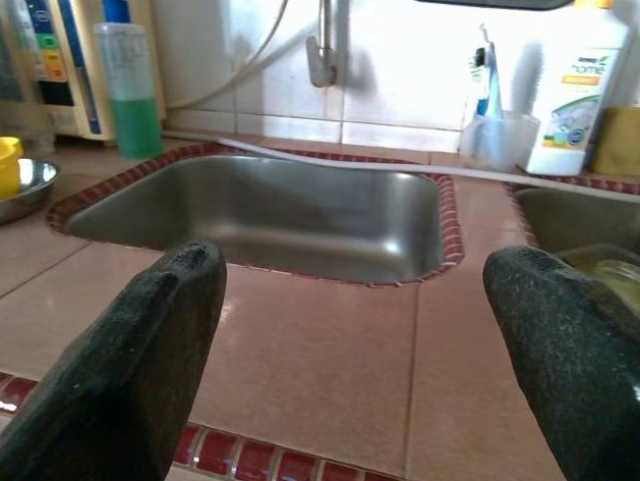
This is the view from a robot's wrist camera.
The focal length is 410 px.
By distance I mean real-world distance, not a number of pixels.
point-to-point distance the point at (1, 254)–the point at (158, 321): 0.36 m.
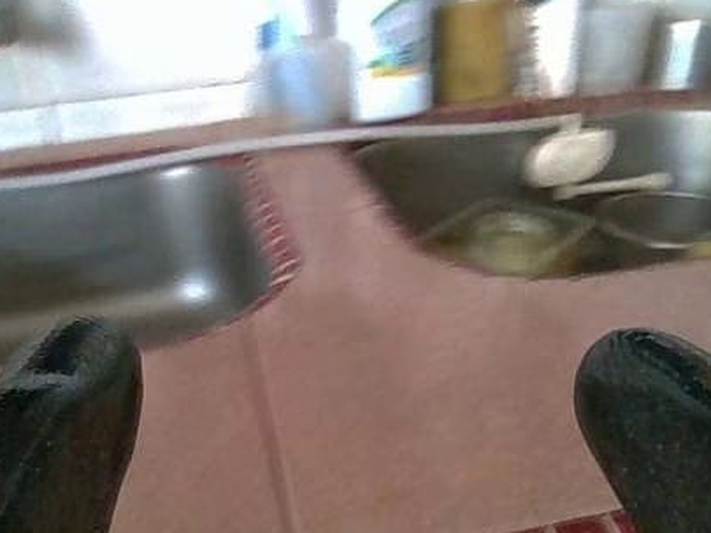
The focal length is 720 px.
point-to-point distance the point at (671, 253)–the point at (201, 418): 0.46 m.
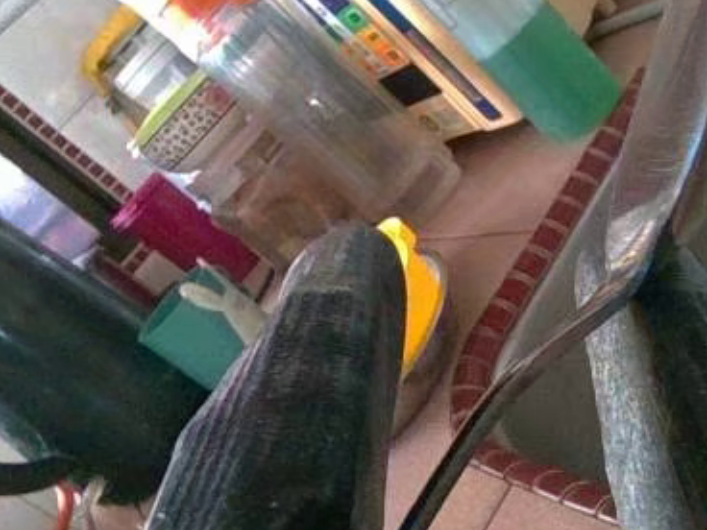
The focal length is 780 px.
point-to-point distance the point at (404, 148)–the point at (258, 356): 0.53 m.
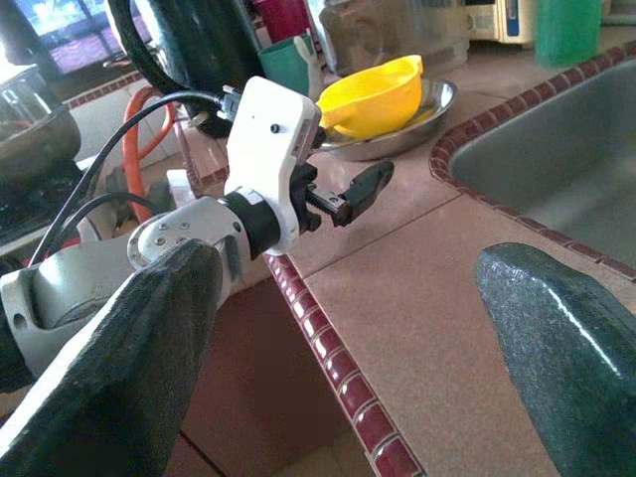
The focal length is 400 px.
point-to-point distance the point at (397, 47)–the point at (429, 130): 0.26 m.
